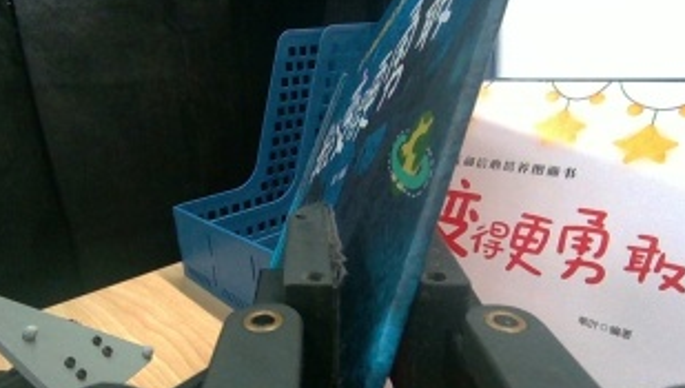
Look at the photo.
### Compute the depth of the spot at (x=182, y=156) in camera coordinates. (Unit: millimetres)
Approx. 1305 millimetres

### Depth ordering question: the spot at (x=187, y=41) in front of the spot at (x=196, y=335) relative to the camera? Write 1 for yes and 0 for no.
0

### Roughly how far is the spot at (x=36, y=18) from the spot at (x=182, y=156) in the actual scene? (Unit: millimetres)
Approx. 457 millimetres

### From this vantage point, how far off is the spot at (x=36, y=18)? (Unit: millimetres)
Approx. 1033 millimetres

